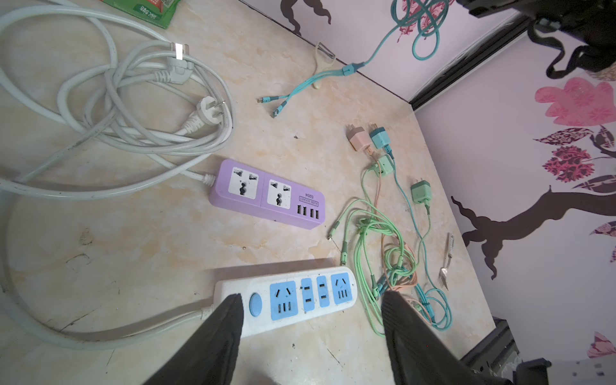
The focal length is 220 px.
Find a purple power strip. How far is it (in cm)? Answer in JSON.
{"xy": [249, 191], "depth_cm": 26.7}
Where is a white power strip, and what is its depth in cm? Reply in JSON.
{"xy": [283, 300], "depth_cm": 24.4}
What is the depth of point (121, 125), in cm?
22.8
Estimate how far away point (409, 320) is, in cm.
7.4
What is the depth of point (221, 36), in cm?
38.1
